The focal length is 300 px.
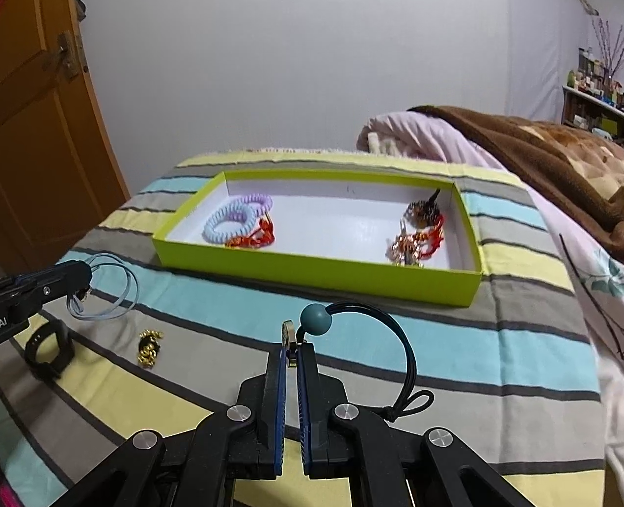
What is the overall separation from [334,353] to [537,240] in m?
0.247

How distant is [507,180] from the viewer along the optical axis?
361 mm

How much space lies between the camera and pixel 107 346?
0.638 ft

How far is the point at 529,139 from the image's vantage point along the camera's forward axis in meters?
0.527

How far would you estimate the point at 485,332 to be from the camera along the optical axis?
18.2 cm

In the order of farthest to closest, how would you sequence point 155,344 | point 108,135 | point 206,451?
1. point 108,135
2. point 155,344
3. point 206,451

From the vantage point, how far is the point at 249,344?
0.194 meters

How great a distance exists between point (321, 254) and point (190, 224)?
0.483 ft

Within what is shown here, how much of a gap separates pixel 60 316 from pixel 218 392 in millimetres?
205

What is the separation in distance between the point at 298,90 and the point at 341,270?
1.197m

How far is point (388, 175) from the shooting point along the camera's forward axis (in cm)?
31.3

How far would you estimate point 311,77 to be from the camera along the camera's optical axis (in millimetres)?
1145

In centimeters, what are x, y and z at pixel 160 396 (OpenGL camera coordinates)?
(-9.7, -9.2, -16.2)

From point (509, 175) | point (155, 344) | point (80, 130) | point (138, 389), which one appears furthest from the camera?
point (80, 130)

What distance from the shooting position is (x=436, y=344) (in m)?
0.181

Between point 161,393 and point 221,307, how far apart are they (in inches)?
3.20

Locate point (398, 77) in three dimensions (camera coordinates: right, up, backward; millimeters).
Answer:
(416, 826, -1206)

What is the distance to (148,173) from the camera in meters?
1.221

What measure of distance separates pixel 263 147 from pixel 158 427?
50.85 inches

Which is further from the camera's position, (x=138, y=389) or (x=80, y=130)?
(x=80, y=130)

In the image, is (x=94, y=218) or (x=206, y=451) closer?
(x=206, y=451)

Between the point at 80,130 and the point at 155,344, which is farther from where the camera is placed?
the point at 80,130

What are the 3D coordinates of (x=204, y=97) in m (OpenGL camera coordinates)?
(-0.434, 0.663, -1.093)
